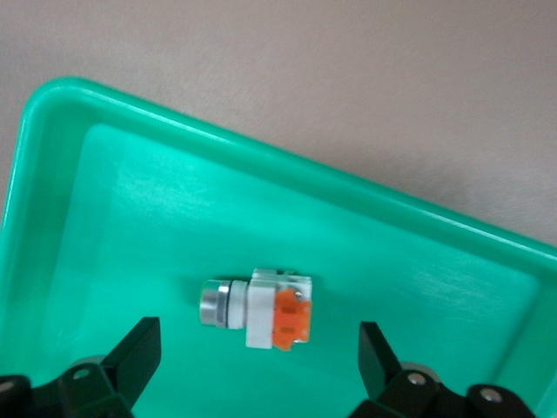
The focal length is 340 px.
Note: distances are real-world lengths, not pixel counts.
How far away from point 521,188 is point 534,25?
88 mm

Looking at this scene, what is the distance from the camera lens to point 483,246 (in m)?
0.190

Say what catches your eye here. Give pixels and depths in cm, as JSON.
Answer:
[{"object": "white-bodied button", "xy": [256, 310], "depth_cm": 18.3}]

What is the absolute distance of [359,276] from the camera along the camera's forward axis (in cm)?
20.9

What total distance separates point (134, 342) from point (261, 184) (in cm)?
10.8

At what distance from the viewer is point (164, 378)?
0.226m

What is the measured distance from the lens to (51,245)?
204 mm

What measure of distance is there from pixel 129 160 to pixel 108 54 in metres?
0.060

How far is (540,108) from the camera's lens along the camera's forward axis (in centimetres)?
18.9

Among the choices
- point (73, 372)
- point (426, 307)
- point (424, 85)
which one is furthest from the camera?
point (426, 307)

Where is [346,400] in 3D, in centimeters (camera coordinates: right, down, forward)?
(4.4, 12.6, 22.5)

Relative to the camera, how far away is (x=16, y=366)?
8.60 inches

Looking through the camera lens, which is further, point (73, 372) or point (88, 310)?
point (88, 310)

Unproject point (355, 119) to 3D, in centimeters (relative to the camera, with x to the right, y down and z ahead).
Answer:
(4.2, -5.3, 19.2)

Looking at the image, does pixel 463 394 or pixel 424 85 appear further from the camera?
pixel 463 394

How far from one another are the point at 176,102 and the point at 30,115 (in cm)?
7.1

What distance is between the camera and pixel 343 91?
0.189m

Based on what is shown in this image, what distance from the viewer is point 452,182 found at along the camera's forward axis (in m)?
0.197
